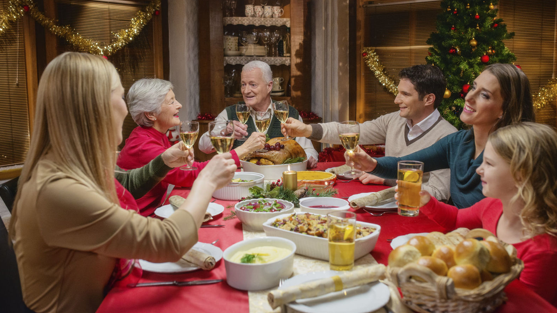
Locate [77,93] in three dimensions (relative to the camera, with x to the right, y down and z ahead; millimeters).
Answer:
(-524, -163, 1130)

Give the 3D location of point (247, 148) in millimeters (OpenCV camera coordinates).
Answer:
(-176, -46, 2494)

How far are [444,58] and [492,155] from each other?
308 centimetres

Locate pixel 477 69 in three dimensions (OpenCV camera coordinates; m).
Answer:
(1.80, -0.79, 3.93)

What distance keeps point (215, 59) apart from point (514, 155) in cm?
432

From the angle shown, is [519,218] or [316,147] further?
[316,147]

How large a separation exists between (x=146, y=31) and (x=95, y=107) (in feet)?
14.9

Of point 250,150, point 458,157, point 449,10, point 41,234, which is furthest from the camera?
point 449,10

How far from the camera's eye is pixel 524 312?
104 cm

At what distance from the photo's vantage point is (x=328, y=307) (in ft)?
3.48

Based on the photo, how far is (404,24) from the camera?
5.01 metres

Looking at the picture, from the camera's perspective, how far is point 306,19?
534 cm

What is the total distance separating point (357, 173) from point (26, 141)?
13.4 feet

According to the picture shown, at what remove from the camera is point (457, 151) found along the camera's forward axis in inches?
83.1

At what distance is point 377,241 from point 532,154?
0.58 m

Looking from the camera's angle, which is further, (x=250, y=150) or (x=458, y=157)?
(x=250, y=150)

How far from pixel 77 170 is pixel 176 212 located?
0.91ft

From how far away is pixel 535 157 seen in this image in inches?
48.4

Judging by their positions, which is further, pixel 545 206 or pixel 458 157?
pixel 458 157

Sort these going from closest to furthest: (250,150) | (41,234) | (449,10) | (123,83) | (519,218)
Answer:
(41,234), (519,218), (250,150), (449,10), (123,83)

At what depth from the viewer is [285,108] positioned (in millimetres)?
2473

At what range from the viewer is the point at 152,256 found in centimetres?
114

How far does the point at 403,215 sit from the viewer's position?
150 cm
